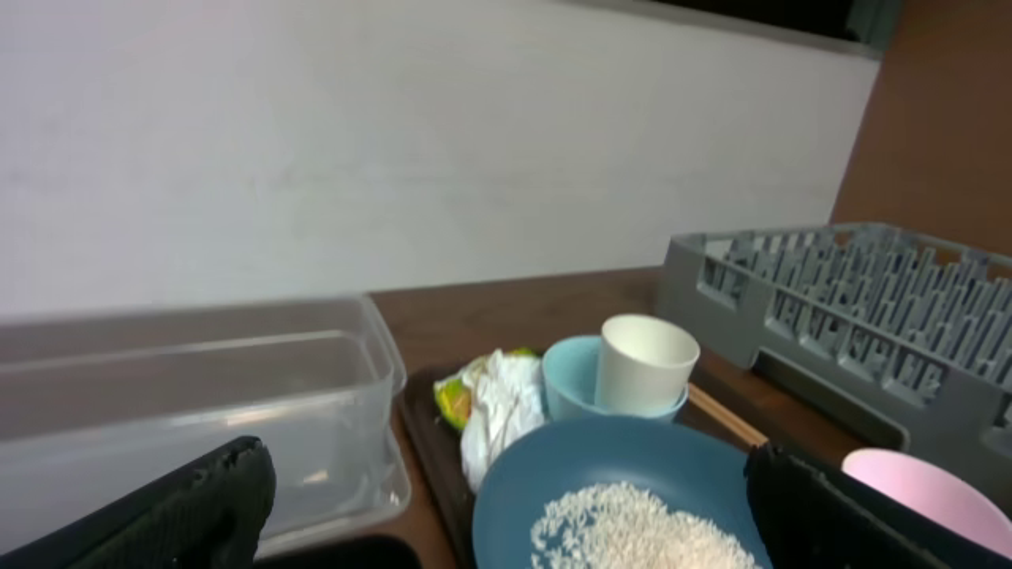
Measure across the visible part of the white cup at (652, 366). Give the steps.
Real size ≈ 6.5 cm
Endpoints: (600, 361), (689, 370)
Size in pixels = √((689 - 600)² + (370 - 361)²) = 89 px
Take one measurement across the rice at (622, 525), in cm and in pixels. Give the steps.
Real size ≈ 12.0 cm
Endpoints: (533, 525), (713, 525)
Size in pixels = 713 - 533 = 180 px
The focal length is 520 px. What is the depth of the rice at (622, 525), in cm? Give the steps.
Distance = focal length × real size / size in pixels = 520 × 12.0 / 180 = 34.7 cm
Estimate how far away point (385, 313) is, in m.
0.599
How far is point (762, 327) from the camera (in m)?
0.523
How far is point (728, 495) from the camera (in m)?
0.339
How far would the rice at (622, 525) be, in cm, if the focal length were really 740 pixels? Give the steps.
Distance = focal length × real size / size in pixels = 740 × 12.0 / 180 = 49.3 cm
